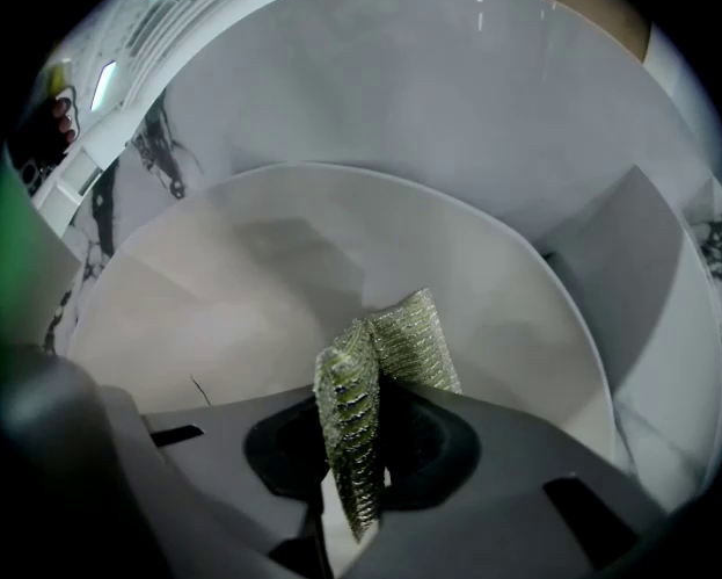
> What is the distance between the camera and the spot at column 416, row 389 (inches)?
3.2
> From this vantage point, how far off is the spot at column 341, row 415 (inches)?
2.7
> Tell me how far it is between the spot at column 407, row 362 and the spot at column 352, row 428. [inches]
2.1
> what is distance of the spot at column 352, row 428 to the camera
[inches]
2.7
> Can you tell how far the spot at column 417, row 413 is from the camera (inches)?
2.6
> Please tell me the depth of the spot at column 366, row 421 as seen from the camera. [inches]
2.8
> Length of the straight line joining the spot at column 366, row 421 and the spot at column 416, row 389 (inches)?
1.2
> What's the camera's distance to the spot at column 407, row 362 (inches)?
4.2
